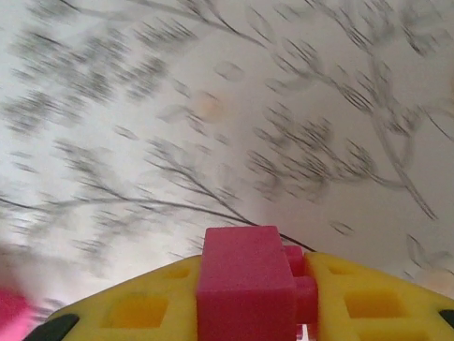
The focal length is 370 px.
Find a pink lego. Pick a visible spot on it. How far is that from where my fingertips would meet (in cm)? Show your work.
Where the fingertips would meet: pixel (257, 272), depth ~ 9.3 cm
Pink lego: pixel (242, 284), depth ~ 7.2 cm
Ahead = object depth - fingertip depth = 7.2 - 9.3 = -2.1 cm
Right of the fingertips ~ -0.3 cm
Down from the fingertips ~ -0.6 cm
Distance = sqrt(ahead**2 + right**2 + down**2) = sqrt((-2.1)**2 + (-0.3)**2 + (-0.6)**2) = 2.2 cm
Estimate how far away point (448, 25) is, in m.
0.111
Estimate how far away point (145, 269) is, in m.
0.123
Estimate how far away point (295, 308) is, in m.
0.072
